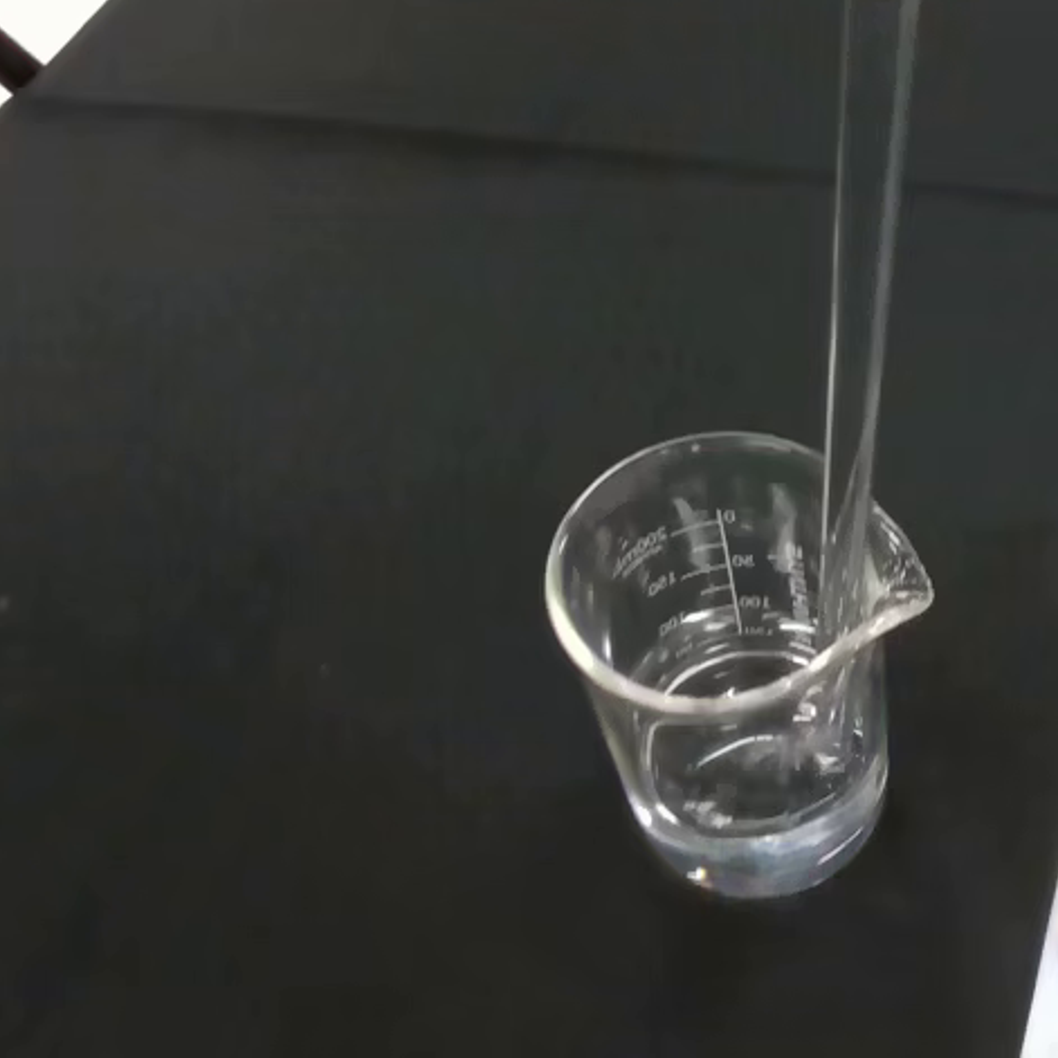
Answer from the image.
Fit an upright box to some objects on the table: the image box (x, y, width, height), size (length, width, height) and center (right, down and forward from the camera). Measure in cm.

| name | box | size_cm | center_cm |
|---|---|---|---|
| clear glass beaker | [546, 434, 386, 462] | [6.6, 6.5, 9.5] | [4.6, 3.6, 30.1] |

